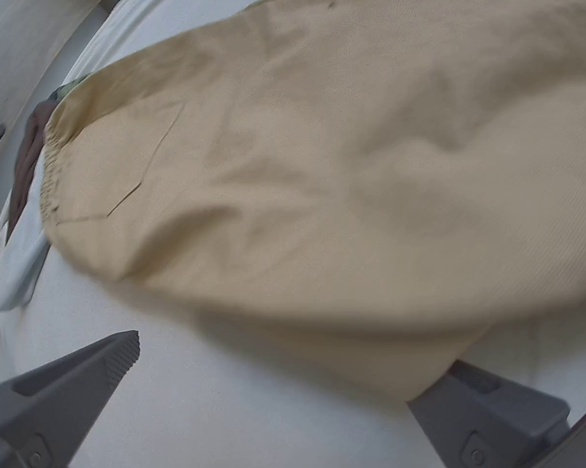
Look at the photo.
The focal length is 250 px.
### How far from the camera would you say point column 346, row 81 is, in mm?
126

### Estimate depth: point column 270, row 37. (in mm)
145

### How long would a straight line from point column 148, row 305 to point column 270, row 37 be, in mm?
202

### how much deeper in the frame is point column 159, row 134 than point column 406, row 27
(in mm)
40

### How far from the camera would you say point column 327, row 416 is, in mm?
91

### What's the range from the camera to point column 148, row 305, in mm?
145

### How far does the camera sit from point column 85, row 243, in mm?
134

